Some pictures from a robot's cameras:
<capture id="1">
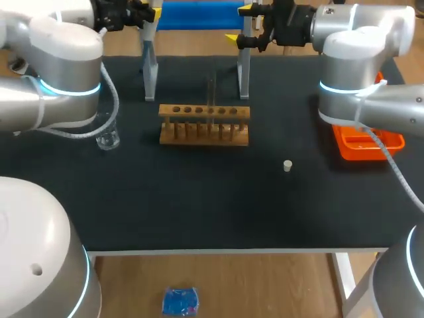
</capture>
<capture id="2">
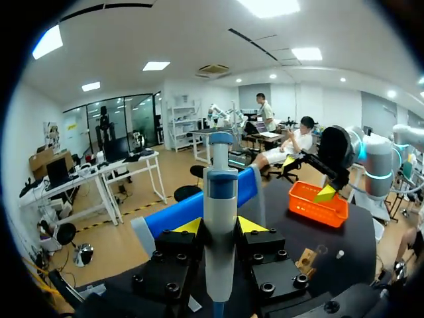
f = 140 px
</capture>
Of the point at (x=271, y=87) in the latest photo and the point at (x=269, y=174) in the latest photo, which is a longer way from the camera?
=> The point at (x=271, y=87) in the latest photo
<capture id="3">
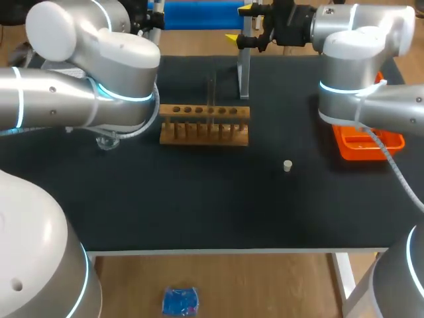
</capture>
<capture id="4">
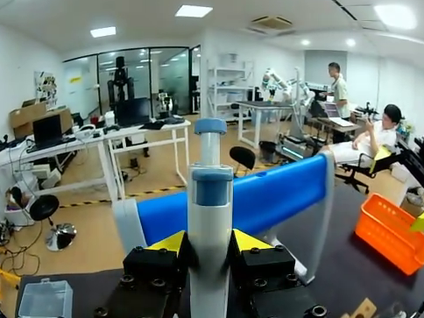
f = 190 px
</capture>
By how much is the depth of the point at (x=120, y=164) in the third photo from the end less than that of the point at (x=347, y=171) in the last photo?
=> 3.1 ft
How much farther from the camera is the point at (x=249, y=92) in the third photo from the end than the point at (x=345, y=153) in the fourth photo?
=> 12.7 ft
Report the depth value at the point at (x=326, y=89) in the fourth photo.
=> Approx. 15.4 ft
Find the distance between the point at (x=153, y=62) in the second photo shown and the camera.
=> Approx. 7.8 ft
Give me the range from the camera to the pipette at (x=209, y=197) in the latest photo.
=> Approx. 0.3 ft
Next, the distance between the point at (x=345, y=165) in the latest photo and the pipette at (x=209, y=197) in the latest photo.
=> Approx. 7.2 ft
